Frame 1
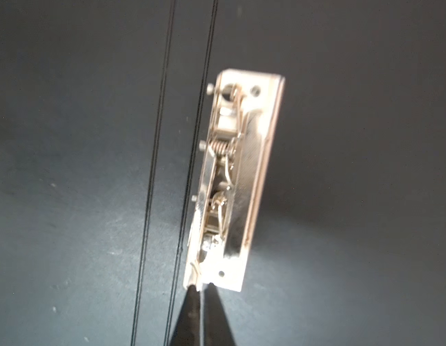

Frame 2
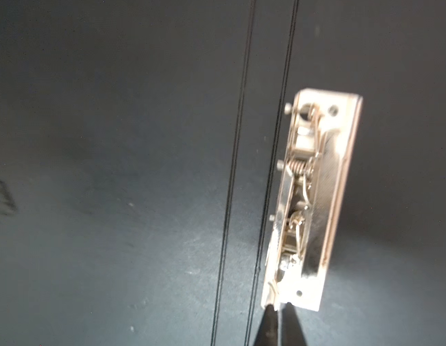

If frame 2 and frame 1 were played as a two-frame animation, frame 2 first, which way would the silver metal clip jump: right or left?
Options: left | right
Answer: left
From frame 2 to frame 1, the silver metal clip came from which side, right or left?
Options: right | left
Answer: right
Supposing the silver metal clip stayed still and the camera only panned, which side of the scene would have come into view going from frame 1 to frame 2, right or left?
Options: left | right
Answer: left
